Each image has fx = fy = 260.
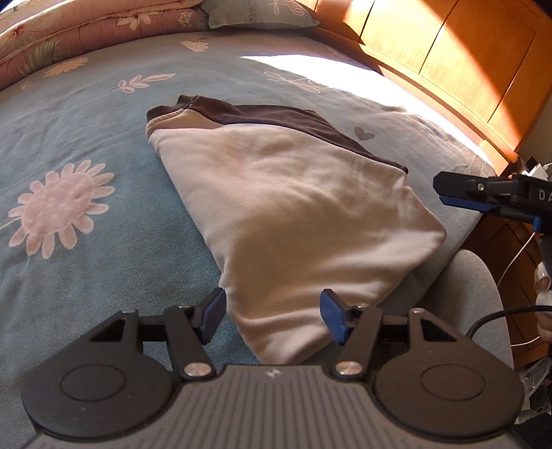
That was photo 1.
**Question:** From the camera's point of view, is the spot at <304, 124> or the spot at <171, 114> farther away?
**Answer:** the spot at <304, 124>

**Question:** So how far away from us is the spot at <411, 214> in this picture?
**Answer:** about 23.6 centimetres

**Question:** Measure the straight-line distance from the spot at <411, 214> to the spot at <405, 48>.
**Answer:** about 70.5 centimetres

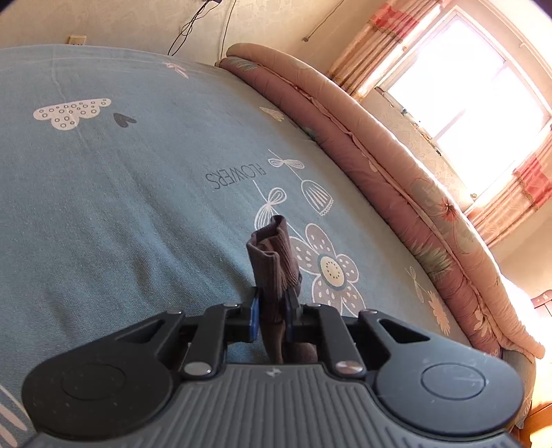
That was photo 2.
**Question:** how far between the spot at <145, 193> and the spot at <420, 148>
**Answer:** about 229.1 centimetres

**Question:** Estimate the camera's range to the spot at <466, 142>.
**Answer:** about 174.2 centimetres

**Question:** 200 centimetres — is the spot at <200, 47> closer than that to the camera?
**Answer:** yes

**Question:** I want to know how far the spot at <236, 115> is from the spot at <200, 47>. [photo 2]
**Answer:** about 108.3 centimetres

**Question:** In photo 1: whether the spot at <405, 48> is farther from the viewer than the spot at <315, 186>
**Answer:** yes

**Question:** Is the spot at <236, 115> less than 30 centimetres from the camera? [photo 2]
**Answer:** no

